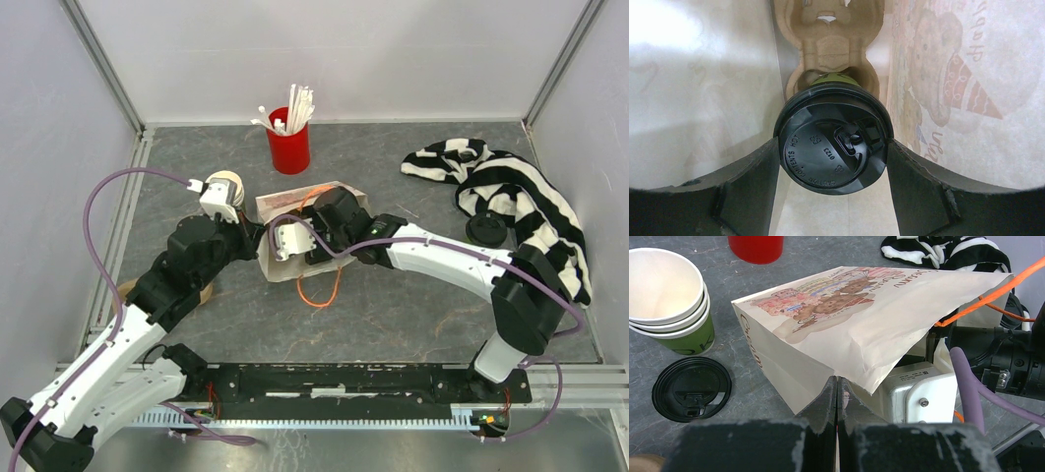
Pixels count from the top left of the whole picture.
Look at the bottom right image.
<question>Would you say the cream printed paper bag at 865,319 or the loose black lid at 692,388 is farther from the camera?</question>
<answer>The loose black lid</answer>
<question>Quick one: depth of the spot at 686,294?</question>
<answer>24 cm</answer>
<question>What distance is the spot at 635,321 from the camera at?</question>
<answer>20 cm</answer>
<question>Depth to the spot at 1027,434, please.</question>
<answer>50 cm</answer>
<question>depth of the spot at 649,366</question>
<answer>31 cm</answer>
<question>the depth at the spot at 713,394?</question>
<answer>31 cm</answer>
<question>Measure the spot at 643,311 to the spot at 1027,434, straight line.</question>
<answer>75 cm</answer>
